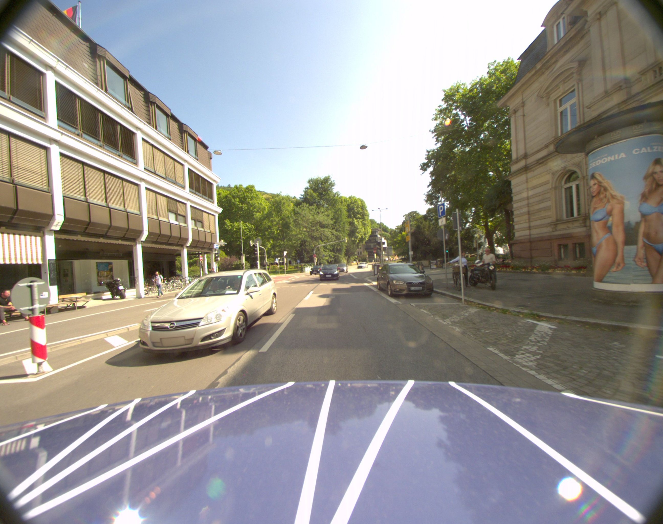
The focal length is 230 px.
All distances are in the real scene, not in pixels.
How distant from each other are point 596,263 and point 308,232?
57.3m

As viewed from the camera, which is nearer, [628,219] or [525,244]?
[628,219]

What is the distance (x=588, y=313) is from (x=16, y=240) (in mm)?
19399

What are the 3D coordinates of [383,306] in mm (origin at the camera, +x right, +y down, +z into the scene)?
(1798, 1485, 8219)

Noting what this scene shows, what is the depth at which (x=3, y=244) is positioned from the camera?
8958mm

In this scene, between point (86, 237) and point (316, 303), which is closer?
point (316, 303)

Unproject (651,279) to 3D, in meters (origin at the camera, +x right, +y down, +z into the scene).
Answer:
(7.16, 0.34, 5.23)

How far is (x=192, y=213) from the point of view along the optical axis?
2048 cm

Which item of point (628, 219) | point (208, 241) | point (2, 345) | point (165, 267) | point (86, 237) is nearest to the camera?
point (628, 219)

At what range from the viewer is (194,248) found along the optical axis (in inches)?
846

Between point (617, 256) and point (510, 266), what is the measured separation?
1176 centimetres

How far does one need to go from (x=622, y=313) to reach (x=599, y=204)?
2.66m

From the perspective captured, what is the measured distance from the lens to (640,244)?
207 inches

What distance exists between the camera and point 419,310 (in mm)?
7479

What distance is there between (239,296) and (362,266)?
166ft

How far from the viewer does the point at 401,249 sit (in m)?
75.4

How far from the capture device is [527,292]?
8.76m

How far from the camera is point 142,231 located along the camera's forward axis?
14793 mm

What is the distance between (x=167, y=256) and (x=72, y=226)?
417 inches

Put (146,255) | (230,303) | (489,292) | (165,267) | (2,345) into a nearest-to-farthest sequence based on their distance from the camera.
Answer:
1. (230,303)
2. (2,345)
3. (489,292)
4. (146,255)
5. (165,267)

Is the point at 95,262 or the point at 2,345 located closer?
the point at 2,345

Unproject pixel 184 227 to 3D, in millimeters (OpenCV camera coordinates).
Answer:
(-12222, -3080, 19167)

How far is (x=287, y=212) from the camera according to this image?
70.5 metres
